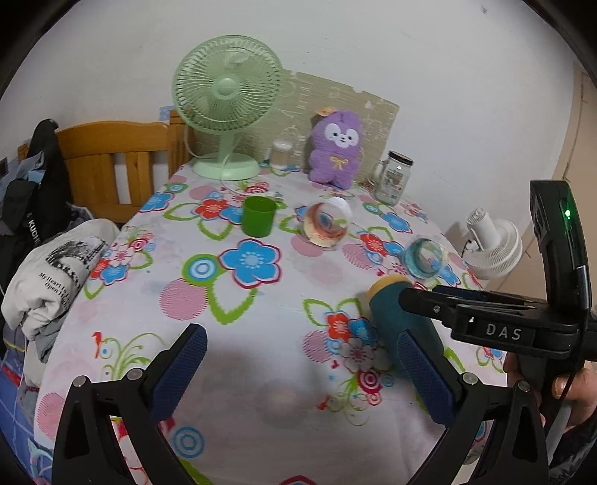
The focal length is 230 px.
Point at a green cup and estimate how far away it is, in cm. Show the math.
Pixel: (258, 228)
Edge pixels: (242, 213), (273, 219)
Span in the image = √((273 - 242)² + (219 - 213)²) = 32 px
Actual span ≈ 4.7 cm
Distance = focal length × actual span / span in the image = 230 × 4.7 / 32 = 33.8 cm
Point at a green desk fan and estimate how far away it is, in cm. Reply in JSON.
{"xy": [227, 83], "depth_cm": 30.5}
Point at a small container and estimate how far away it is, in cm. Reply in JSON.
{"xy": [394, 175], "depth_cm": 54.0}
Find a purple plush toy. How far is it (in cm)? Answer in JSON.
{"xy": [334, 137], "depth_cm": 52.3}
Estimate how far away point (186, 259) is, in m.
0.277
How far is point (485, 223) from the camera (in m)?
0.626
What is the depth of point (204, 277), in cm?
26.2
